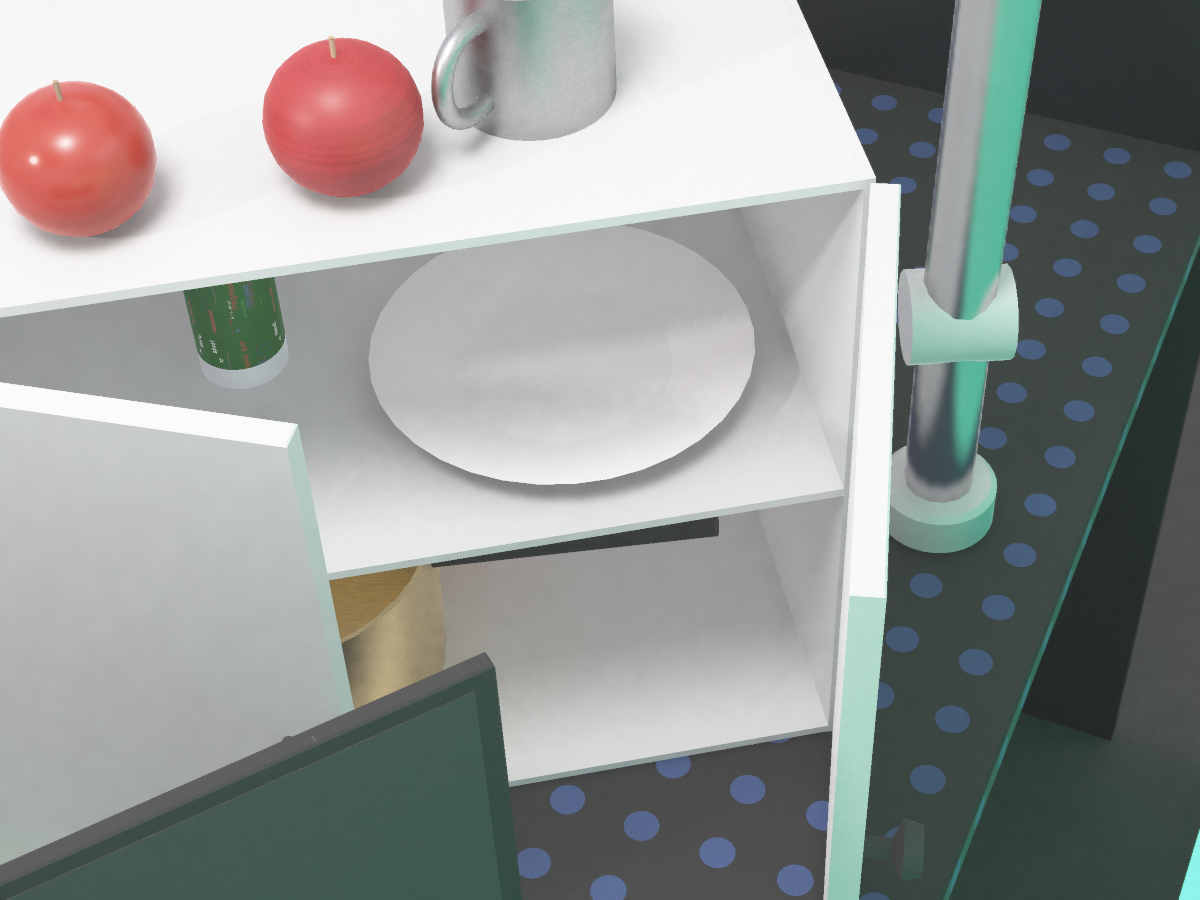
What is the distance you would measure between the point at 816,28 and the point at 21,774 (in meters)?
0.94

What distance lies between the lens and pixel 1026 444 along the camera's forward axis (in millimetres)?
1440

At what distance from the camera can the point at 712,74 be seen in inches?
40.76

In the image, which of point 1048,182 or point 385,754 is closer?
point 385,754

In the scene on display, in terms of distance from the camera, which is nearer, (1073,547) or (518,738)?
(518,738)

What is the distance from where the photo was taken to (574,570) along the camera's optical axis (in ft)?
4.48

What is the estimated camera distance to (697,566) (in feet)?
4.48

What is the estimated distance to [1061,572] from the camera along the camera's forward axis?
1.36m

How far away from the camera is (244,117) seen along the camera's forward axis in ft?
3.36

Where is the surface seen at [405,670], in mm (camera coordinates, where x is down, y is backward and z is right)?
(130, -1245, -115)

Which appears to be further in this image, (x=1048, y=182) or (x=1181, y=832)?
(x=1181, y=832)

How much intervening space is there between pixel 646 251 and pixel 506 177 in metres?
0.27

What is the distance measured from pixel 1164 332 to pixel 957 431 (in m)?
0.30

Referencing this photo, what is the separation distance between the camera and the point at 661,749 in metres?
1.26

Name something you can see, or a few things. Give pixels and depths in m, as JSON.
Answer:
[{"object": "plate", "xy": [562, 355], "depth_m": 1.197}]

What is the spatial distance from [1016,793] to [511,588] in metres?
0.95

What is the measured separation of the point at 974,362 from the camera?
1272 millimetres

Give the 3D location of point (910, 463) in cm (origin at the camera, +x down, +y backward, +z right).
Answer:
(0.9, -135.2, 19.9)
